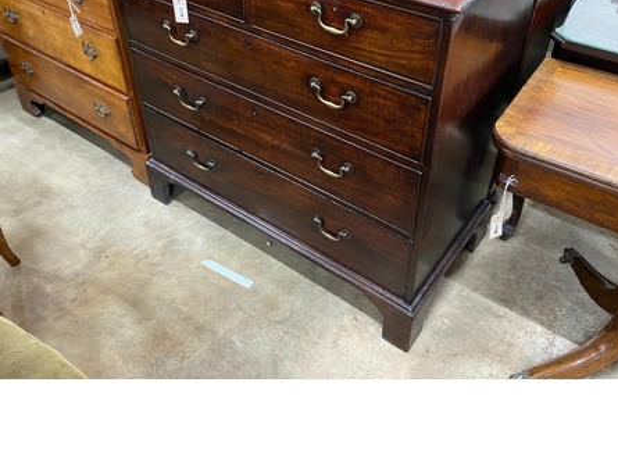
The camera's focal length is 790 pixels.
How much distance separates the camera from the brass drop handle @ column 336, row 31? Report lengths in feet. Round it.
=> 6 feet
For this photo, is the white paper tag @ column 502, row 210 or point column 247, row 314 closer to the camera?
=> The white paper tag @ column 502, row 210
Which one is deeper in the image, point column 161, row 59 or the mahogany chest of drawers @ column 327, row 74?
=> Point column 161, row 59
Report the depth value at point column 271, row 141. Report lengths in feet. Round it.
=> 7 feet
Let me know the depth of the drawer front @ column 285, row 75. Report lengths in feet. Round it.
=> 6 feet
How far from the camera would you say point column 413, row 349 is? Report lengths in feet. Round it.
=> 7 feet
